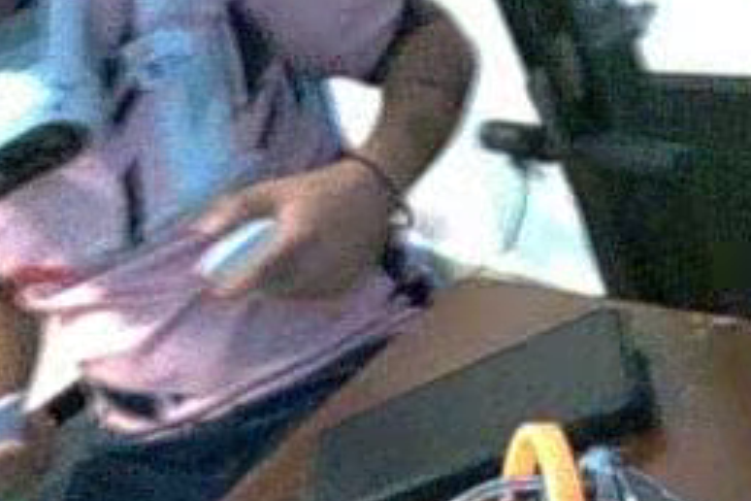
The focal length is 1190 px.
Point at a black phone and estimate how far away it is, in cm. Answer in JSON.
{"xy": [513, 383], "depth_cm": 52.4}
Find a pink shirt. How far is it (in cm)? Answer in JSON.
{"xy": [132, 316], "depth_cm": 98.8}
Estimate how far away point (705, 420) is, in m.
0.468
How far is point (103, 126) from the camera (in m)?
0.904
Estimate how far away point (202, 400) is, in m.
0.992
